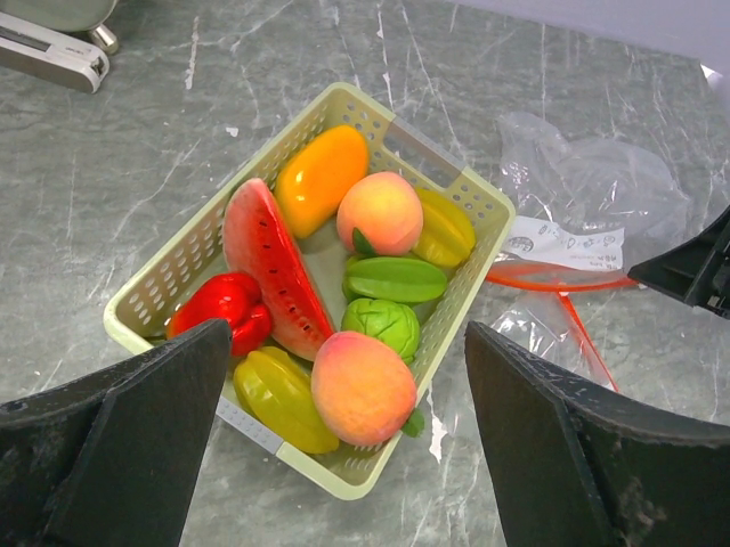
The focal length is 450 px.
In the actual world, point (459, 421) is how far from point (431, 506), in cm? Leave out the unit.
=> 7.7
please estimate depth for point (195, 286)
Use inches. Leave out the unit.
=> 14.8
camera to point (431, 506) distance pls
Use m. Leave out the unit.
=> 0.375
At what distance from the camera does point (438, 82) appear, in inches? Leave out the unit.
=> 22.2
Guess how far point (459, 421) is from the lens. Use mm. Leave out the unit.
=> 409
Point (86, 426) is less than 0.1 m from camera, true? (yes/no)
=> Yes
